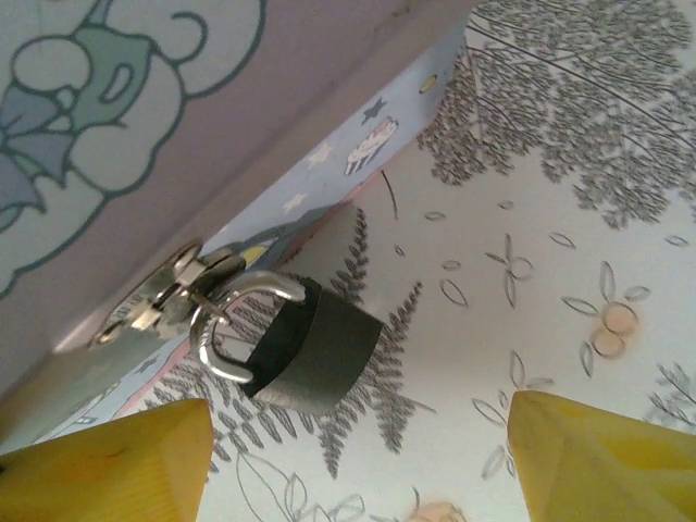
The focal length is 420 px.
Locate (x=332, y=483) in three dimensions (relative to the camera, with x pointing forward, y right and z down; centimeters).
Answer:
(12.3, -0.6, 6.5)

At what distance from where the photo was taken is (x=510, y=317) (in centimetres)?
12.4

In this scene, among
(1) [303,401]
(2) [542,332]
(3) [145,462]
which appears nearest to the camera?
(3) [145,462]

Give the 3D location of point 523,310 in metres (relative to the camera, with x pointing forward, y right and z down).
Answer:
(0.124, 0.051, 0.014)

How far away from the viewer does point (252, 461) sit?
0.125 m

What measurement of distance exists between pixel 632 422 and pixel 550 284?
0.185 feet

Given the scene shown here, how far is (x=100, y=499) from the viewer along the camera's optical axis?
0.057m

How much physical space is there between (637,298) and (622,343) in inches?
0.55

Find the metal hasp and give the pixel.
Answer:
(163, 288)

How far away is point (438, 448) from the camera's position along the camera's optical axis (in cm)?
12.2

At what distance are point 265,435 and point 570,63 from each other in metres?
0.146

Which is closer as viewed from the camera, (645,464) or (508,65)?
(645,464)

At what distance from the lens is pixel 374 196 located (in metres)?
0.129

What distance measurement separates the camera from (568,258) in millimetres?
125

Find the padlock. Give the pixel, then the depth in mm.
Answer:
(310, 346), 97 mm

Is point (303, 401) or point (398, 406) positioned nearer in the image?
point (303, 401)

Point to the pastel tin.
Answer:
(163, 120)

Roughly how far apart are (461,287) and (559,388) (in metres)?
0.040

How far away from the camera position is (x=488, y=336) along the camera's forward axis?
124 mm

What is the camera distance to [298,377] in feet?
0.320
